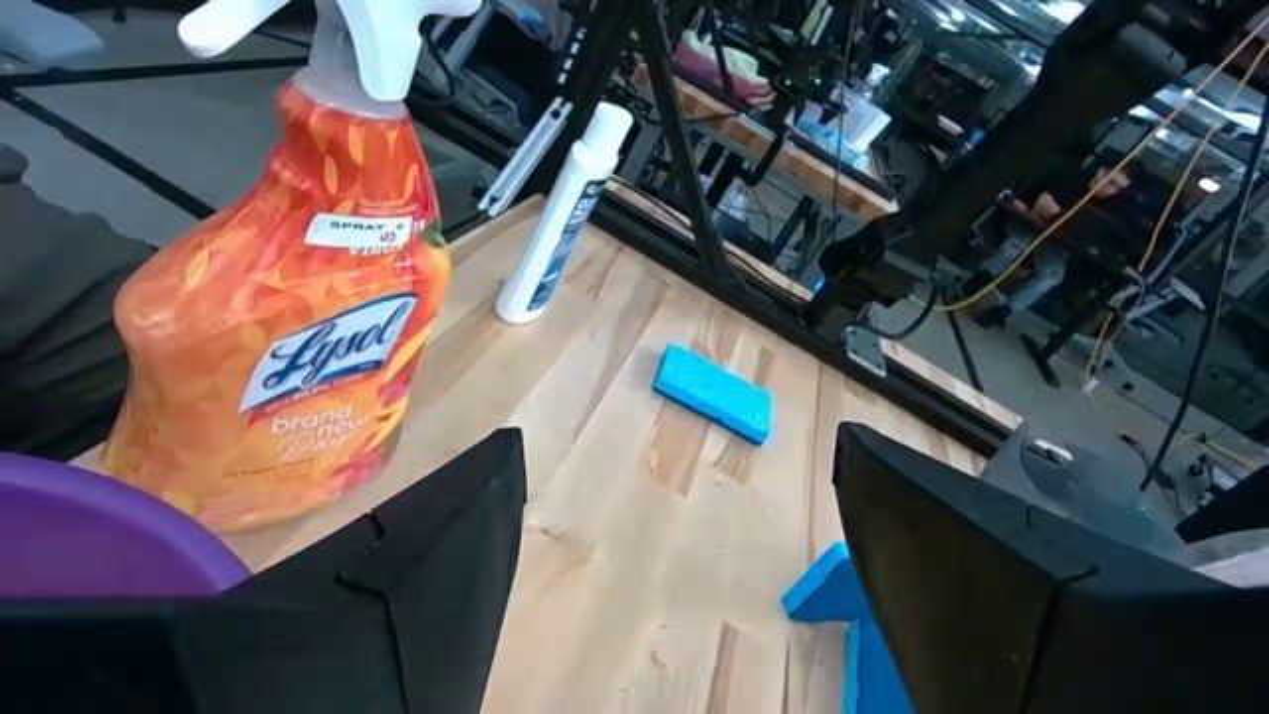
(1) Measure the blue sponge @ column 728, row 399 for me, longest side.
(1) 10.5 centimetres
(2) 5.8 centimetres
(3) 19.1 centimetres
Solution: (1) 10.5 centimetres
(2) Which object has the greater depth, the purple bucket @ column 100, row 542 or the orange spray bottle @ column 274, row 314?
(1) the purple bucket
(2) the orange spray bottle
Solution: (2) the orange spray bottle
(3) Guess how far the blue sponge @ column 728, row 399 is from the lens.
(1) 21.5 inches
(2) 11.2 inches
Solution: (1) 21.5 inches
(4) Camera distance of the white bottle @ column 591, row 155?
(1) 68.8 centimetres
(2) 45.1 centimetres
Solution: (2) 45.1 centimetres
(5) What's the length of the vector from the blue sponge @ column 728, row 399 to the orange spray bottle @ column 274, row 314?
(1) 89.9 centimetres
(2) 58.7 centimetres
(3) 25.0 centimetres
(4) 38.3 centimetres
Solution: (4) 38.3 centimetres
